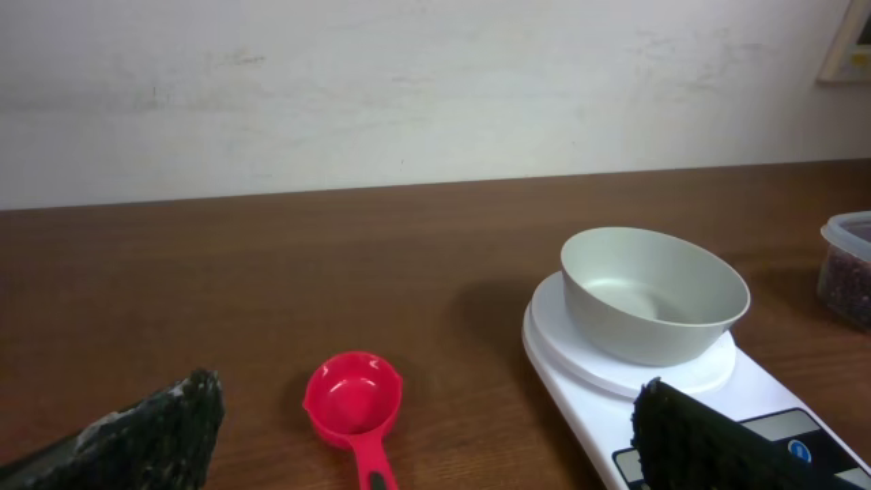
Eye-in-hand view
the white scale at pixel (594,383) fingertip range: 22.4 centimetres.
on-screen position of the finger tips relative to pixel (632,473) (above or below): Above.
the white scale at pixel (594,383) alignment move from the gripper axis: Right by 10.3 centimetres and down by 13.4 centimetres.
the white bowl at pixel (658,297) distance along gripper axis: 22.4 centimetres.
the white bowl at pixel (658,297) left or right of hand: Right.
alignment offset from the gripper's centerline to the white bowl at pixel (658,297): Right by 17.5 centimetres and down by 11.7 centimetres.
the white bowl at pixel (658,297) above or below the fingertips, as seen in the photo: Above.
